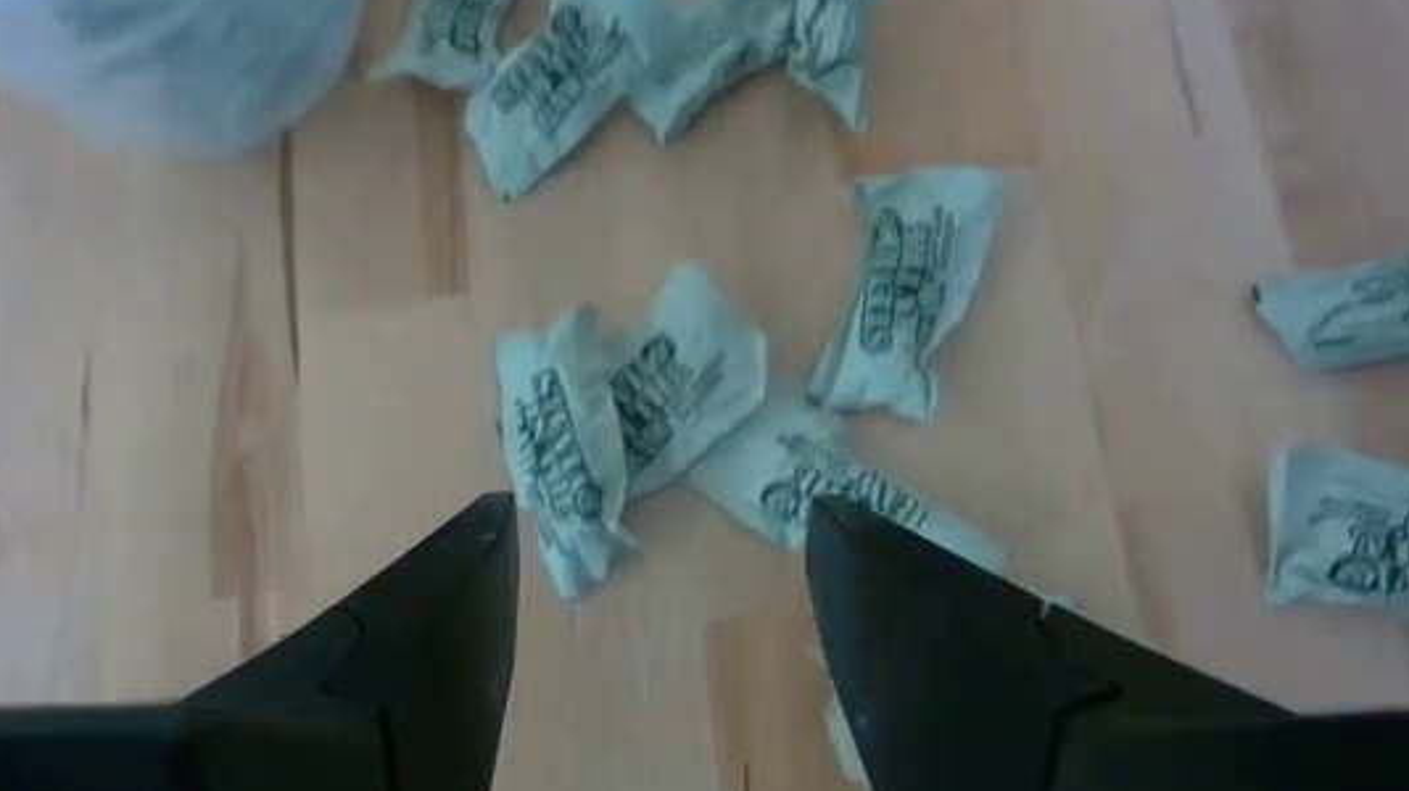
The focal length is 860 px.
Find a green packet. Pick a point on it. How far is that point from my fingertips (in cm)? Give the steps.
Where the fingertips would meet: at (667, 537), depth ≈ 11.0 cm
Green packet: at (1346, 312), depth ≈ 16.9 cm
Forward = object depth - fingertip depth = 16.9 - 11.0 = 5.9 cm
Right of the fingertips ≈ 14.1 cm
Down from the fingertips ≈ -3.4 cm
Total distance = √(forward² + right² + down²) = √(5.9² + 14.1² + (-3.4)²) = 15.7 cm
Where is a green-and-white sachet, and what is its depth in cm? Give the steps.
Position in the image: (935, 206)
Opposite edges: (881, 404), (937, 170)
Apparent span = √((937 - 881)² + (404 - 170)²) = 241 px
Real span ≈ 5.4 cm
Distance from the camera = focal length · real span / apparent span = 860 · 5.4 / 241 = 19.3 cm
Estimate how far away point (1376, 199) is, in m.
0.179
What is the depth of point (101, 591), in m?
0.200
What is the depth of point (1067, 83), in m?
0.193
